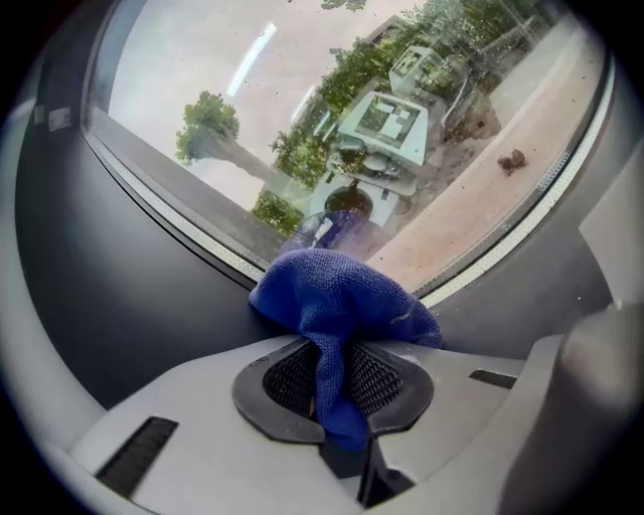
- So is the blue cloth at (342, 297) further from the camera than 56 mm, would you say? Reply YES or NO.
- YES
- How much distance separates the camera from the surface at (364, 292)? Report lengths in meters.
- Its depth is about 0.083 m.
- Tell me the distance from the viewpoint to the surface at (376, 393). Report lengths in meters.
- 0.061 m or so.
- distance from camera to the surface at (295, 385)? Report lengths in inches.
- Around 2.8 in.
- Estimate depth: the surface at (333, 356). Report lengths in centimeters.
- The camera is 8.3 cm from the surface at (333, 356).
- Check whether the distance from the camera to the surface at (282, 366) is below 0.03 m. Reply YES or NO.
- NO
